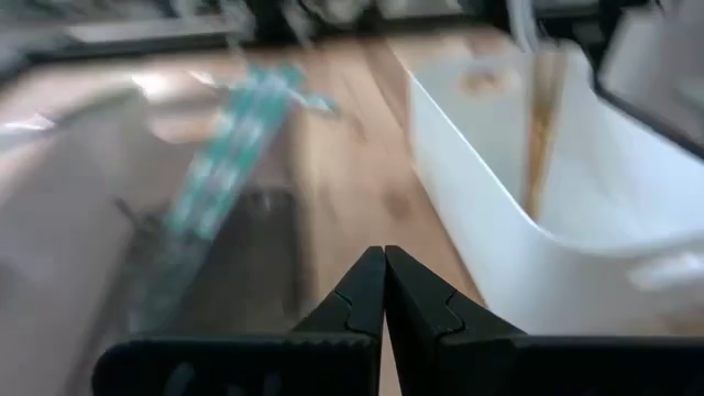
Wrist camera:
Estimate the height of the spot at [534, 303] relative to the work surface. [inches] approx. 1.3 inches
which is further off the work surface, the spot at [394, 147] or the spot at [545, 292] the spot at [545, 292]
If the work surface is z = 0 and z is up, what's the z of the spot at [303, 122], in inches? approx. 0.0 inches
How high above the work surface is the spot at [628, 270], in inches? approx. 2.3 inches
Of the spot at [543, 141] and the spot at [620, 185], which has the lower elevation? the spot at [620, 185]
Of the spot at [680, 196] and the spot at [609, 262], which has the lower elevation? the spot at [680, 196]
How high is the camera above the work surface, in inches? approx. 7.1 inches
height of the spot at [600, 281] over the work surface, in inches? approx. 2.1 inches
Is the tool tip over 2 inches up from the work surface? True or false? true
